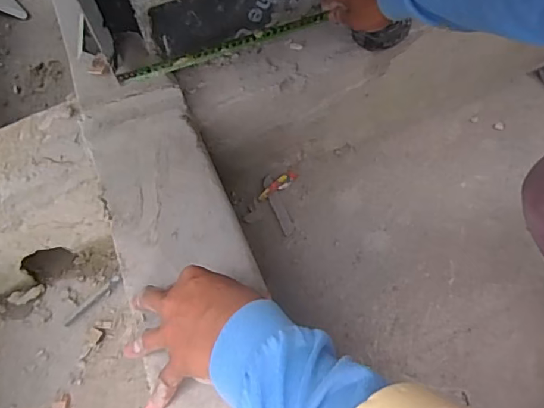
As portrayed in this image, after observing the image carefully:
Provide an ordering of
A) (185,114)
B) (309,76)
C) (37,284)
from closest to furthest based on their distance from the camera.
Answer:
(185,114), (309,76), (37,284)

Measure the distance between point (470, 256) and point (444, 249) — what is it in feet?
0.126

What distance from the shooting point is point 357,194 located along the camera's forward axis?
2.541 feet

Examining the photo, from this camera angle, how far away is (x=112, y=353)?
0.702m

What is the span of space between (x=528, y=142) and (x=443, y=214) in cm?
22.1

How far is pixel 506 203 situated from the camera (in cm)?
71.7

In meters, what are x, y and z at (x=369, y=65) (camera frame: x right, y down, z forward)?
(0.148, -0.209, 0.692)

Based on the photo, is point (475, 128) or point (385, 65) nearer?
point (385, 65)

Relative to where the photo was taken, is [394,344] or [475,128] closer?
[394,344]

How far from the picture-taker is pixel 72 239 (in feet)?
2.419

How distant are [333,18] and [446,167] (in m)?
0.318

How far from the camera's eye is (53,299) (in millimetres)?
764

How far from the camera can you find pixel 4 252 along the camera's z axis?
70.7 cm

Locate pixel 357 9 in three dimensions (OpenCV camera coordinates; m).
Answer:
(0.109, -0.248, 0.586)

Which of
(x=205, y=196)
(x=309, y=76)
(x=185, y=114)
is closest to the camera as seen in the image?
(x=205, y=196)

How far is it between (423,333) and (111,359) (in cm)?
44.6

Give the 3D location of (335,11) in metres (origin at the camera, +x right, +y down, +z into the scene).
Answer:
(0.088, -0.266, 0.634)

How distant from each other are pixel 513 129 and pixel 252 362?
0.733 m

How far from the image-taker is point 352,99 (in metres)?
0.737

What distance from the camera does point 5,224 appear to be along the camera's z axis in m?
0.668

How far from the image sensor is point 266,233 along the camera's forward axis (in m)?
0.739

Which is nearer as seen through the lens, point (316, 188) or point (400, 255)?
point (400, 255)

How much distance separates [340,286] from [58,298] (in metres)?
0.444
